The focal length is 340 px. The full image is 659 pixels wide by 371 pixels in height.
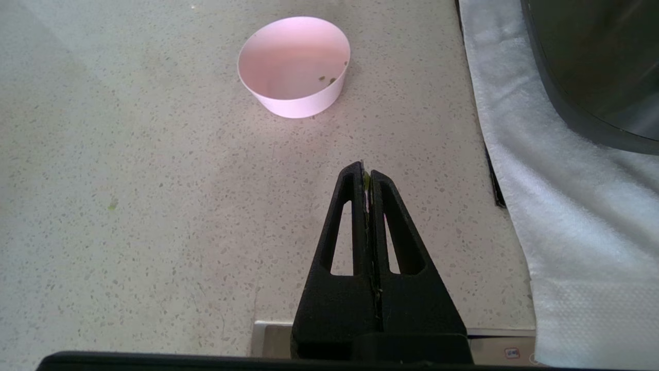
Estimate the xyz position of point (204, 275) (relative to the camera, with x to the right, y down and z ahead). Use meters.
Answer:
(-0.116, 0.078, 0.307)

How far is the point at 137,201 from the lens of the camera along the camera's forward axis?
34.4 cm

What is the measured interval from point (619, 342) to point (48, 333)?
1.560 ft

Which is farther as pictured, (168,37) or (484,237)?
(168,37)

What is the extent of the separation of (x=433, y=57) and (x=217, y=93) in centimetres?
25.4

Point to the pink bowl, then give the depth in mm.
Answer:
[293, 64], 383 mm

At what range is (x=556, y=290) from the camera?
27.2cm

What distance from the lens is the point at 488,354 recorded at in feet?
0.86

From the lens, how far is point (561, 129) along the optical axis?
32.3 centimetres

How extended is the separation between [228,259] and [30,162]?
0.887ft

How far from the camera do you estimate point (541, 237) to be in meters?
0.29

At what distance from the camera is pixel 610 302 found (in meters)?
0.26

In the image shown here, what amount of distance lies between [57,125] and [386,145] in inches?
15.11

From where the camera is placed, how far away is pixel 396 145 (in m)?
0.34

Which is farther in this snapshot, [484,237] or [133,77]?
[133,77]

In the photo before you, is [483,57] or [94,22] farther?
[94,22]

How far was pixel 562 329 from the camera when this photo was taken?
26.3 centimetres

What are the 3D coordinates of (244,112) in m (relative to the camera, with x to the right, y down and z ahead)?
(-0.097, -0.088, 0.376)
